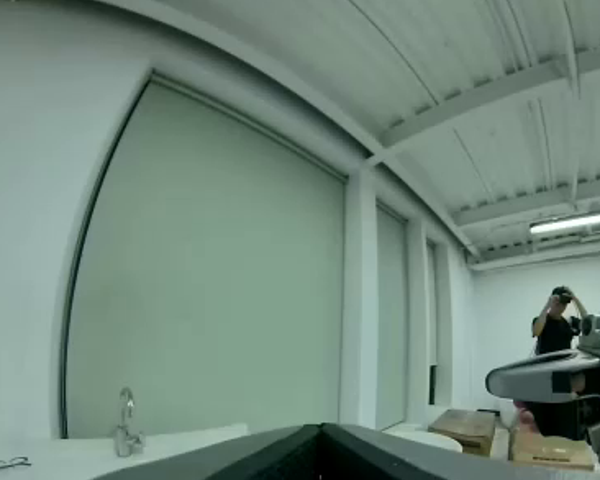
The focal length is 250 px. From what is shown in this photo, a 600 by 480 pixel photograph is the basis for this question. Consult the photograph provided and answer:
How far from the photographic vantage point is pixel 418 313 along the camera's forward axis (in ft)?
7.404

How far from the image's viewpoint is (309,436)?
82 millimetres

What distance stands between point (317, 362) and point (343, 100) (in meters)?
1.872

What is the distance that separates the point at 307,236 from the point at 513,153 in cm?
212.7

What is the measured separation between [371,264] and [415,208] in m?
1.165

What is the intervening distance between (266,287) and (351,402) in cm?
97.3

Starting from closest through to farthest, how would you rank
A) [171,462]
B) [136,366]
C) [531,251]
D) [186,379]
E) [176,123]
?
[171,462] → [136,366] → [186,379] → [176,123] → [531,251]

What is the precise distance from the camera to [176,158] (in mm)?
1244

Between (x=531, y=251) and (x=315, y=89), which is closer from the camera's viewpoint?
(x=315, y=89)

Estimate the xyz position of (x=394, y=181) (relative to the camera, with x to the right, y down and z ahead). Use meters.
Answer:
(0.910, -0.607, 2.381)

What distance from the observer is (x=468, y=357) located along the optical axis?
2933 mm

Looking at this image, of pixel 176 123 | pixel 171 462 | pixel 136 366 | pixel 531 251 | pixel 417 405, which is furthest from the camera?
pixel 531 251

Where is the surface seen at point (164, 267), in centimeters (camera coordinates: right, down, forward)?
(-61.0, 10.5, 105.6)

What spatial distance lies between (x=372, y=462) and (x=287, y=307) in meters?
1.416

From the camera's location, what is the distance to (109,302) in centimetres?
86.2

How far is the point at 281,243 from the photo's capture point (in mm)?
1536

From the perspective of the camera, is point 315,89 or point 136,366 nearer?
point 136,366

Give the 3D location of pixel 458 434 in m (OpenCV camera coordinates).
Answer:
(1.175, 1.389, 1.240)

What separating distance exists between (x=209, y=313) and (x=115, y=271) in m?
0.457

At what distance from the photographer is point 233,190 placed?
4.655 ft

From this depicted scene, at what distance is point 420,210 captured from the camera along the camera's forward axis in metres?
2.657

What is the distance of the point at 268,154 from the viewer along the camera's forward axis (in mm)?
1668

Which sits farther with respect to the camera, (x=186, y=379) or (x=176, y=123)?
(x=176, y=123)
